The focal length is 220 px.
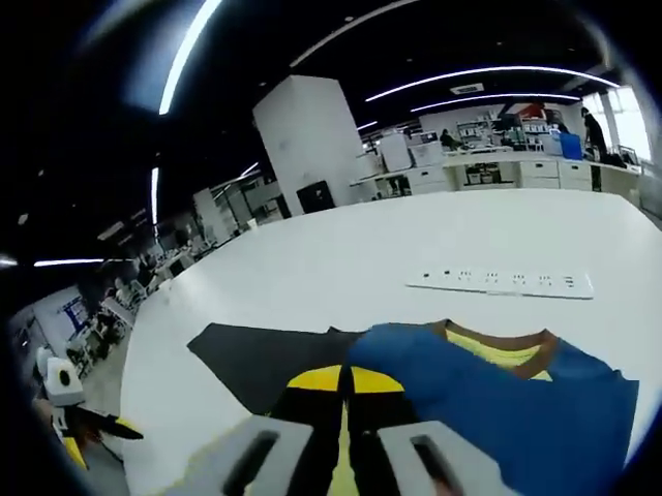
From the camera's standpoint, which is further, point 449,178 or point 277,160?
point 277,160

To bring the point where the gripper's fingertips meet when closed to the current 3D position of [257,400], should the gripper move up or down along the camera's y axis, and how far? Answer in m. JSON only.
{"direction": "down", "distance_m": 0.102}

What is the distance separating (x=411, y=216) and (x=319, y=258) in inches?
11.90

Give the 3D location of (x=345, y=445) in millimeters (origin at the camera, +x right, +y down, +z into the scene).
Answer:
(3, 144, 128)

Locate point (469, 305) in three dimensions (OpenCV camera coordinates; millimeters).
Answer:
(158, 52, 237)

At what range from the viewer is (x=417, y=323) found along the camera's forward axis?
236 mm

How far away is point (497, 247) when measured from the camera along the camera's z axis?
31.9cm

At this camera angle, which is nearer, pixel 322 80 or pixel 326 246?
pixel 326 246

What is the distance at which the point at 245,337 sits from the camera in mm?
329

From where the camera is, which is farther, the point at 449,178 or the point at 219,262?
the point at 449,178

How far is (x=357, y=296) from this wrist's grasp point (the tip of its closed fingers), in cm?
21.7

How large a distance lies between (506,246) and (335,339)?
330mm

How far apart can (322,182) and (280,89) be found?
1.472 meters

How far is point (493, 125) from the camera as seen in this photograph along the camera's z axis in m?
3.810

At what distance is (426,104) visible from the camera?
429.0 cm

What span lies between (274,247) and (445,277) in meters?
0.662

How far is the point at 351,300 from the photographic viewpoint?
0.339 metres

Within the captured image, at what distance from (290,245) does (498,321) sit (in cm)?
68.2

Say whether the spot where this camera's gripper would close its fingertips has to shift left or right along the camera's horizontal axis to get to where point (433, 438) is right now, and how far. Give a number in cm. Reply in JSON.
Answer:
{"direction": "right", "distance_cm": 1.7}

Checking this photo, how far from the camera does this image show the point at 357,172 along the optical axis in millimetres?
2324

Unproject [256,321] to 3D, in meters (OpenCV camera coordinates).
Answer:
(-0.156, 0.105, 0.366)

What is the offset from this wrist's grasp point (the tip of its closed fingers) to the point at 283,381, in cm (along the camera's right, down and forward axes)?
(-7.9, 8.3, 9.6)

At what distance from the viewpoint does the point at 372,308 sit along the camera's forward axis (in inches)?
11.93

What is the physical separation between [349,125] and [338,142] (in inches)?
16.52

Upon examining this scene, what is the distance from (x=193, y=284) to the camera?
76.9cm

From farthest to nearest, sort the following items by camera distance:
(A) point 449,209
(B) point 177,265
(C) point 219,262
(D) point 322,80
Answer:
(B) point 177,265, (D) point 322,80, (C) point 219,262, (A) point 449,209

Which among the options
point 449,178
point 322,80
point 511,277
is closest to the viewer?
point 511,277
